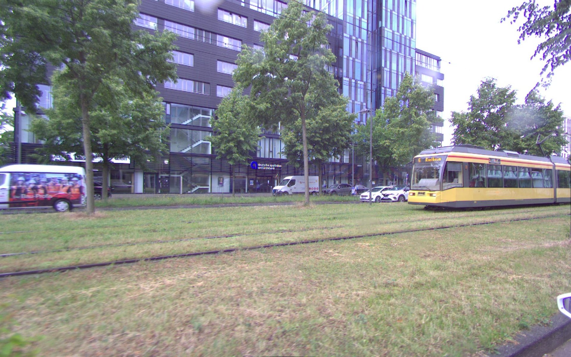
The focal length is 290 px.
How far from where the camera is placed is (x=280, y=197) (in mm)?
24810

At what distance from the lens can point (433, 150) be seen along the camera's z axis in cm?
1658

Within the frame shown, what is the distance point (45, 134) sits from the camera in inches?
753

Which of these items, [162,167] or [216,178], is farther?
[216,178]

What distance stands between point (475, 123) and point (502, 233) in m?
23.4

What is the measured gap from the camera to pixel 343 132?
30.8 metres

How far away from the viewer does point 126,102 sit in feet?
69.0

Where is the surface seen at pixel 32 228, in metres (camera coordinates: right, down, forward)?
(-6.69, 1.21, 7.67)

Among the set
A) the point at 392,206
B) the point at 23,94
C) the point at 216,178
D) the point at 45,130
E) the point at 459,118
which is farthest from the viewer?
the point at 216,178

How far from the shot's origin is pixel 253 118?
57.9 feet

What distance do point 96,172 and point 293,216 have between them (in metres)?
11.5

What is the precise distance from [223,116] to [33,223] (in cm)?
1731

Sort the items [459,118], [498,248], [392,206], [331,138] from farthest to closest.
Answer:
[331,138] → [459,118] → [392,206] → [498,248]

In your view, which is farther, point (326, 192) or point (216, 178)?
point (216, 178)

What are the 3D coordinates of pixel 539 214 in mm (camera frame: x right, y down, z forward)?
(11071, 1447, 12865)

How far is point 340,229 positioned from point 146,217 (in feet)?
22.5

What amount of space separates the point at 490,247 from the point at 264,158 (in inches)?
1475

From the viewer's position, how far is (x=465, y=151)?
1545 centimetres

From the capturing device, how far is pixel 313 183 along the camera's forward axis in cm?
3318

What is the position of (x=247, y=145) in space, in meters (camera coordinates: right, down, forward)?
(-3.40, -2.82, 24.63)

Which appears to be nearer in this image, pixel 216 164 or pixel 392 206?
pixel 392 206

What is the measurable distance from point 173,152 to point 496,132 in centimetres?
3462

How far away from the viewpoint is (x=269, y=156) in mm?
43167
